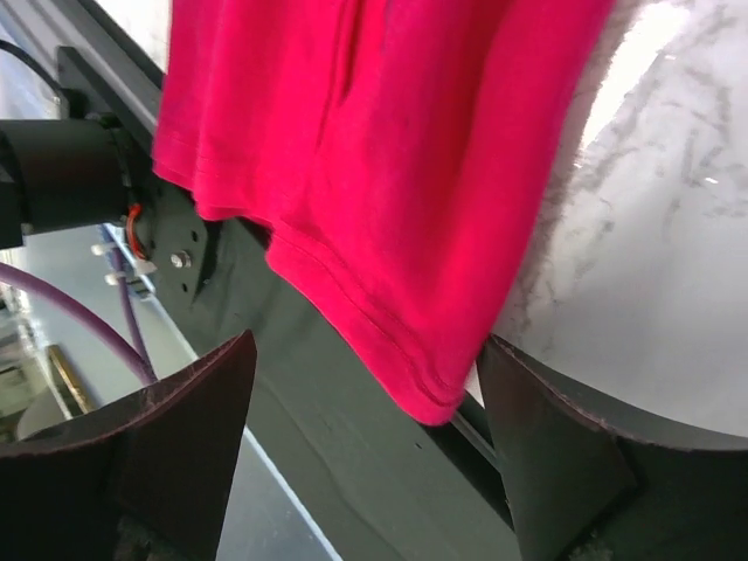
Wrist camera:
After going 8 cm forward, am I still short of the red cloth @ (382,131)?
no
